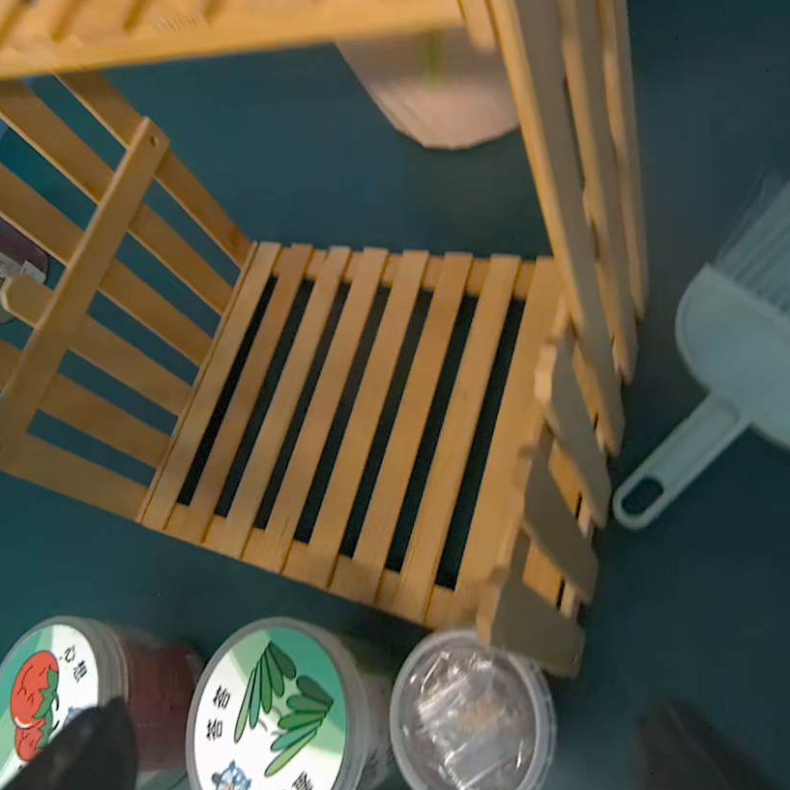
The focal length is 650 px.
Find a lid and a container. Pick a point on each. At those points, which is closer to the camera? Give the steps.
Lid: at (469, 704), depth: about 28.0 cm
Container: at (75, 663), depth: about 33.6 cm
Comparison: 28.0 < 33.6
Answer: lid
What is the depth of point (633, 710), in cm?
30.5
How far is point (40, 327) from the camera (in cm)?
35.8
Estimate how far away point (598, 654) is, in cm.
32.0
